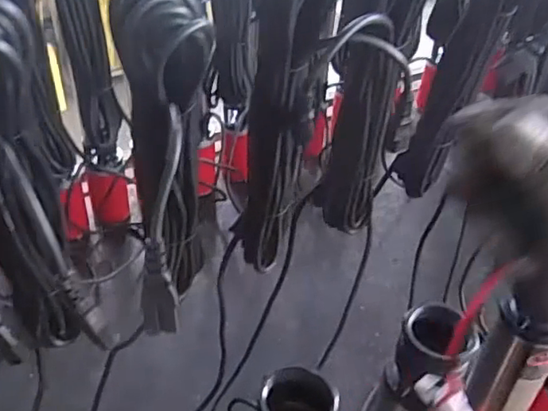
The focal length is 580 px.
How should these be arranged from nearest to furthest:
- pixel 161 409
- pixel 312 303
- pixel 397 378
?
pixel 397 378, pixel 161 409, pixel 312 303

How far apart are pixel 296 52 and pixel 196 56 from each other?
0.10 m

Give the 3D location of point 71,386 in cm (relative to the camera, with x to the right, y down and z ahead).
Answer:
(-30.3, 27.0, 83.8)

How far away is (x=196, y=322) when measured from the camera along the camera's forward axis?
94.1 centimetres

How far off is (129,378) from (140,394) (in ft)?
0.10

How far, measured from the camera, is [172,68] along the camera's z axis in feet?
1.32

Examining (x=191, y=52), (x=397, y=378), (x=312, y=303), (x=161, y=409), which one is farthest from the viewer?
(x=312, y=303)

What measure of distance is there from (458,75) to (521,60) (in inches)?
2.77

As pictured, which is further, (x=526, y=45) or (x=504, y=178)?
(x=526, y=45)

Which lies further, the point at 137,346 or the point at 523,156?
the point at 137,346

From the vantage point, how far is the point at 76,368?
0.85 m

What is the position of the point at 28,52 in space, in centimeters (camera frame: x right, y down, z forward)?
(-14.8, -9.2, 33.7)

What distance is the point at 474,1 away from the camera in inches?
22.21

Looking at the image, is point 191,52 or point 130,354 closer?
point 191,52

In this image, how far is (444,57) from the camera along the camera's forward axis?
62.2cm

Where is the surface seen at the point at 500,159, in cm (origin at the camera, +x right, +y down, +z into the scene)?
(11.0, -2.3, 29.0)

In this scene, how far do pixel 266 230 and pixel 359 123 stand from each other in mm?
145

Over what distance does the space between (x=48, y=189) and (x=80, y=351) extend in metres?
0.50

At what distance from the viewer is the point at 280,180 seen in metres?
0.56

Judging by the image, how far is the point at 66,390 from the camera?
2.736 feet

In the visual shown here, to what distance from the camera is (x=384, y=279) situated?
112.9 cm

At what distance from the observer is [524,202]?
29.9 cm

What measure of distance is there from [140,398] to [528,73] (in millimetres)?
685
